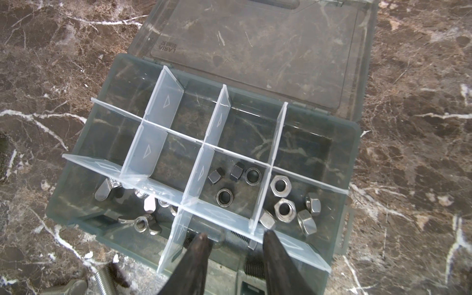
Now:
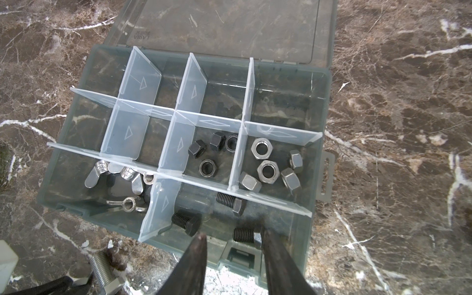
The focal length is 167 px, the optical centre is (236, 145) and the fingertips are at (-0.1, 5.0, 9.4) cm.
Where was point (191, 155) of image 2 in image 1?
[210, 182]
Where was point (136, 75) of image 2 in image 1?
[162, 94]
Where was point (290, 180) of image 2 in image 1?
[307, 224]
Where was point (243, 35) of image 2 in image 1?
[271, 64]
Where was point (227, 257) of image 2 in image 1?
[239, 292]
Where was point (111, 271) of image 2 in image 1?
[115, 287]
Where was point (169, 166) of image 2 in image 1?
[190, 195]
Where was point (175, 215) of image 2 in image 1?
[187, 240]
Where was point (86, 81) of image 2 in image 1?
[107, 89]
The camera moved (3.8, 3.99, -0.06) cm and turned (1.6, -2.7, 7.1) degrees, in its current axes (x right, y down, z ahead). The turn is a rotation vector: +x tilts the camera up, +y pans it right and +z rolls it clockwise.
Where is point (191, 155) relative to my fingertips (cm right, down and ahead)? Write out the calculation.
In image 1: (210, 182)
Lens distortion: small
With the camera's turn undone = (210, 182) rotated by (-1.6, 2.7, -7.1) degrees = (223, 189)
Parallax in y = 189 - 155 = 34 px
Pixels from centre = 189 - 145 = 44 px
Depth = (focal length * move down - pixels from centre * move ahead) / parallax = (167 * 3.99 - 44 * (-0.06)) / 34 = (666.33 - (-2.64)) / 34 = 668.97 / 34 = 19.7 cm
Right of the camera = (x - centre x) * depth / focal length = (191 - 236) * 19.7 / 167 = -5.3 cm
Down from the camera = (y - centre y) * depth / focal length = (155 - 145) * 19.7 / 167 = 1.2 cm
Offset = (right, down, depth) - fingertips = (-5.3, 1.2, 19.7) - (-0.1, 5.0, 9.4) = (-5.2, -3.8, 10.3) cm
Is that point where the fingertips would close? no
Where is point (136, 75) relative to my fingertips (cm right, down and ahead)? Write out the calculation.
In image 1: (162, 94)
Lens distortion: small
With the camera's turn undone = (162, 94) rotated by (-1.6, 2.7, -7.1) degrees = (166, 109)
Parallax in y = 109 - 75 = 34 px
Pixels from centre = 109 - 145 = -36 px
Depth = (focal length * move down - pixels from centre * move ahead) / parallax = (167 * 3.99 - (-36) * (-0.06)) / 34 = (666.33 - 2.16) / 34 = 664.17 / 34 = 19.5 cm
Right of the camera ~ -11.7 cm
Down from the camera ~ -7.7 cm
Offset = (right, down, depth) - fingertips = (-11.7, -7.7, 19.5) - (-0.1, 5.0, 9.4) = (-11.6, -12.7, 10.1) cm
Is that point where the fingertips would close? no
